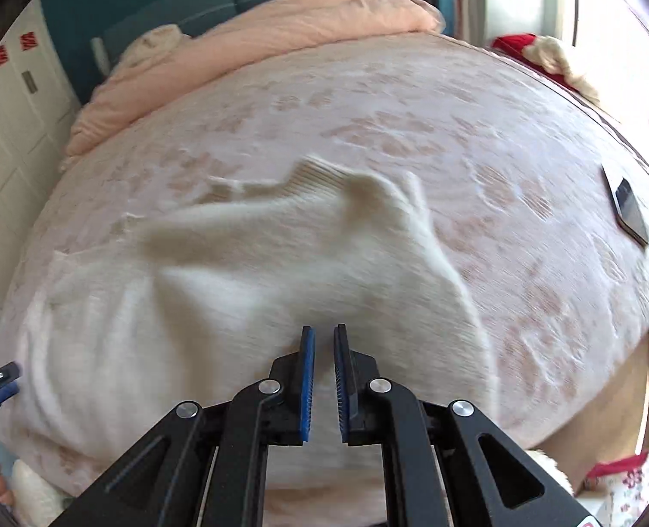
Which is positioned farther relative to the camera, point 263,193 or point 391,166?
point 391,166

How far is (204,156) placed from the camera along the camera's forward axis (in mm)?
353

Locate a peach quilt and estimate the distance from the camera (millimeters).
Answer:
[236, 52], 667 millimeters

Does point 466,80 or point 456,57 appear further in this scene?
point 456,57

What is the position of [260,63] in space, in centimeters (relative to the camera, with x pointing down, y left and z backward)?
(-67.5, 21.6, -69.5)

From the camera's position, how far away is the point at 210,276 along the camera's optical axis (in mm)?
175

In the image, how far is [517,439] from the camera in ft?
0.383

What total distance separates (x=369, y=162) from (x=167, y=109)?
71.8cm

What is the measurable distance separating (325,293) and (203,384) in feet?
0.310

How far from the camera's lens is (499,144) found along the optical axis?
0.924 ft

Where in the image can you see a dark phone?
(627,204)

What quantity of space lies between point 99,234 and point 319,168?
372mm

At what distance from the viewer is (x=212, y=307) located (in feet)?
0.527

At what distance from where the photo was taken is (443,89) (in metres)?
0.400

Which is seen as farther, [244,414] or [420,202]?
[420,202]

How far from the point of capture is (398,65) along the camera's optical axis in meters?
0.509

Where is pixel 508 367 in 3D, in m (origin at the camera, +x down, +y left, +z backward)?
(0.070, -0.125, -0.140)

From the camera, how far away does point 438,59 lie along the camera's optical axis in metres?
0.545

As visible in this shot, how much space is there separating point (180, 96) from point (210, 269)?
853 mm
